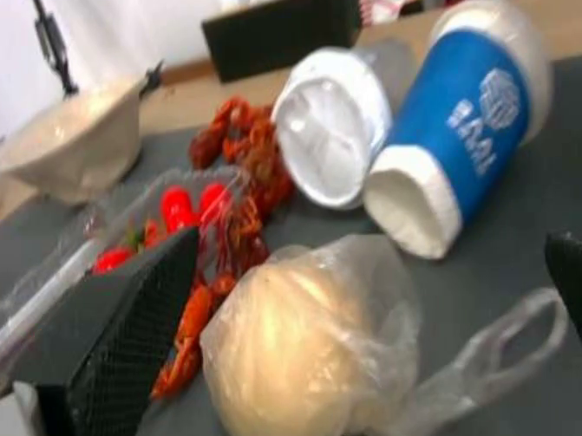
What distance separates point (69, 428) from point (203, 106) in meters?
0.596

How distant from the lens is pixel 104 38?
0.896 m

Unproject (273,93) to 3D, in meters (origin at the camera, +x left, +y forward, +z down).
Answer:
(0.022, 0.589, -0.130)

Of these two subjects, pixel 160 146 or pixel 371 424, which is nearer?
pixel 371 424

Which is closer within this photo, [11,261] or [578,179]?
[578,179]

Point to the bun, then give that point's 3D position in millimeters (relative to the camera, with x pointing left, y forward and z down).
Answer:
(298,348), at (-4, 176, 41)

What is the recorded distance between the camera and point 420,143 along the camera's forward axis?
0.762ft

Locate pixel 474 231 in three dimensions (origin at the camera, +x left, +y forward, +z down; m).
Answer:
(-0.116, 0.254, 0.007)

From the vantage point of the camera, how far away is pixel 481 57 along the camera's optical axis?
24.4cm

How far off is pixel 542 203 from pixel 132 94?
433mm

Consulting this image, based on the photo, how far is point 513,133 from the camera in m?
0.248

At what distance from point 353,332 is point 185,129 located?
0.466m

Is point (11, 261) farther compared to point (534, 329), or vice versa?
point (11, 261)

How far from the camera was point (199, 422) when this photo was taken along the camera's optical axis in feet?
0.745

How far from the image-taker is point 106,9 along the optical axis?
33.93 inches

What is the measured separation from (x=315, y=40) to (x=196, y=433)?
49.1cm

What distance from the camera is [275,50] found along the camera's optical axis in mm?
644

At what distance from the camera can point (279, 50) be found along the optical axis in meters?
0.642
